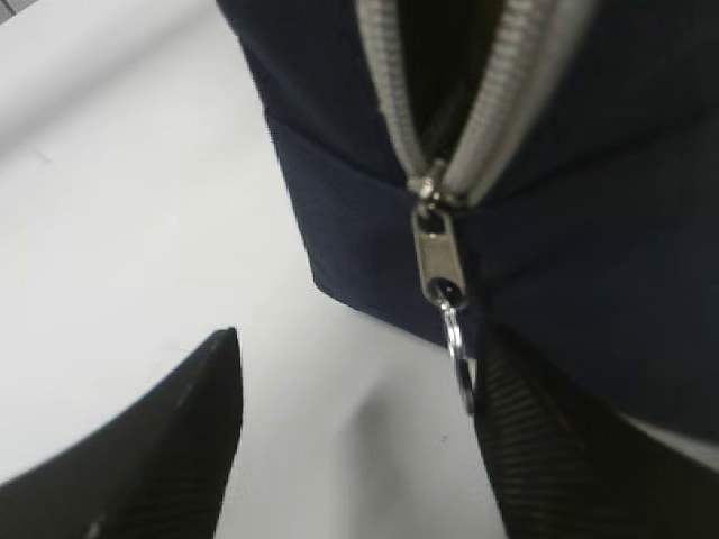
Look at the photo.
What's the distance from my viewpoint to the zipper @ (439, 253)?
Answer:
107 mm
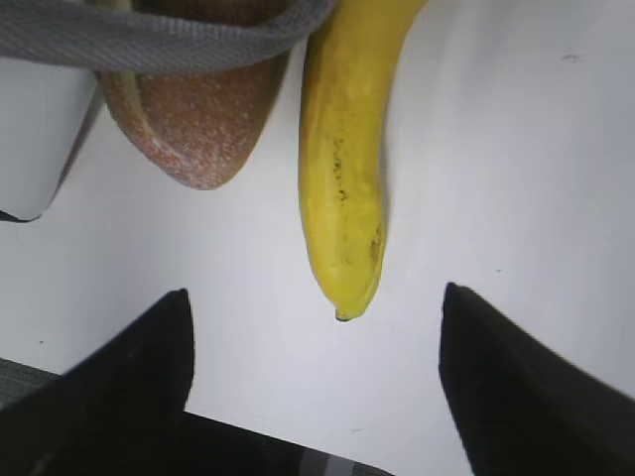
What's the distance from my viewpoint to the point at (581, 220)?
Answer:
224 mm
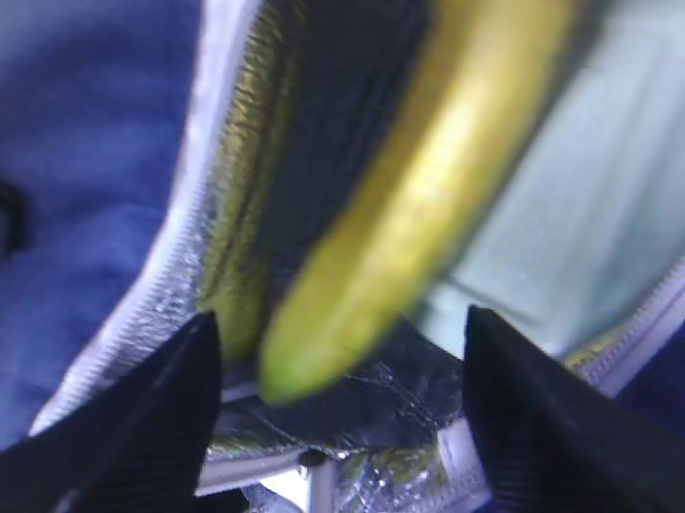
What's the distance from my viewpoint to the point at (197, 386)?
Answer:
102 mm
